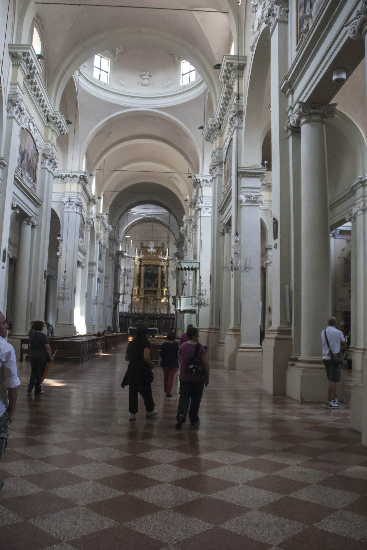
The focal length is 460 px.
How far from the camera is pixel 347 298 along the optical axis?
57.8ft

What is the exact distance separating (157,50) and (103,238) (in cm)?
1530

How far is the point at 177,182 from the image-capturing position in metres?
33.9

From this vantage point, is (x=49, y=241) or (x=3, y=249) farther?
(x=49, y=241)

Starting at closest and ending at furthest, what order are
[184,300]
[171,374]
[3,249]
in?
[171,374], [3,249], [184,300]

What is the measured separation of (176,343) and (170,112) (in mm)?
19765

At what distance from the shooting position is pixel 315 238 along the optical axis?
727 centimetres

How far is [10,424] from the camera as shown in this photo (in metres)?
5.01

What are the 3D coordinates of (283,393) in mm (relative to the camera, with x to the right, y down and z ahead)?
(1708, 2038, 7860)

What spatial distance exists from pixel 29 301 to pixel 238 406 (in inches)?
439

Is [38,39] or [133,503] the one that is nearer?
[133,503]

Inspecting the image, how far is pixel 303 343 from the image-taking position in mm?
7368

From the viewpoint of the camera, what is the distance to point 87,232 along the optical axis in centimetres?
2790

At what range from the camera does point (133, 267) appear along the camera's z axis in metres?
48.1

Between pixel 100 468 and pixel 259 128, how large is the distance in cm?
1097

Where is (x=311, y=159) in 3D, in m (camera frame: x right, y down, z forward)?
(2.07, -1.88, 7.40)

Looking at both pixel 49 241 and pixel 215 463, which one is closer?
pixel 215 463

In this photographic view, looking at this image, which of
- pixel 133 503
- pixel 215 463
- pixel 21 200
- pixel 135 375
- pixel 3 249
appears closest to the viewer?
pixel 133 503

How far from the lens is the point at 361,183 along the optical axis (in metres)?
13.5

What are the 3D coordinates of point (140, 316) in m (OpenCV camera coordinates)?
(-4.10, 3.98, 43.80)

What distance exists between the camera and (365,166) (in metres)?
13.5

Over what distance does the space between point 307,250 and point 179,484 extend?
4.88 m

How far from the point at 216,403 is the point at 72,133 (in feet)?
66.1
